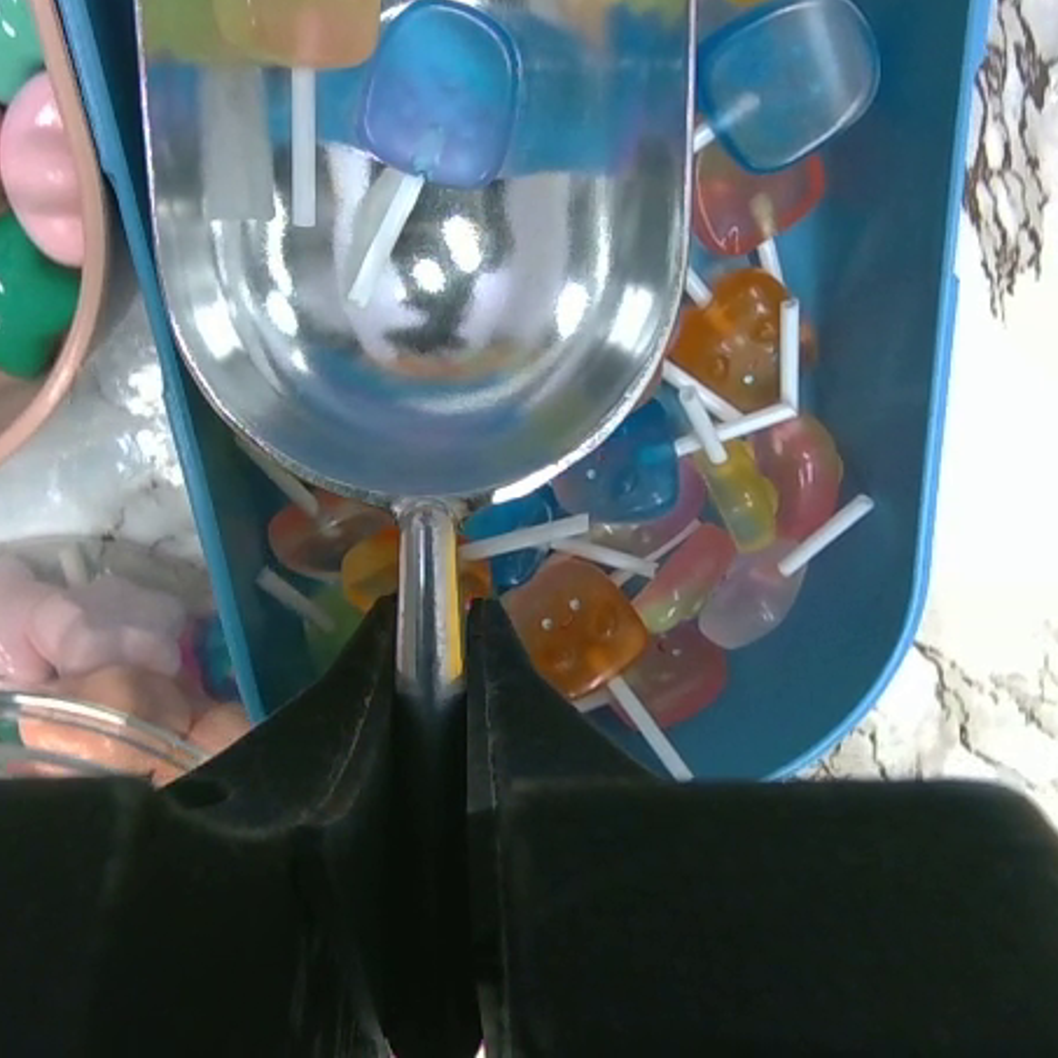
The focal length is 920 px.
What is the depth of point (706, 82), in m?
0.124
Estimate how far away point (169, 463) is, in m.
0.159
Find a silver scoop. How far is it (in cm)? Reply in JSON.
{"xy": [507, 339], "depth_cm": 10.7}
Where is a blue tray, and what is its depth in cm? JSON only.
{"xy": [872, 258], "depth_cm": 13.0}
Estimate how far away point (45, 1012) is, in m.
0.030
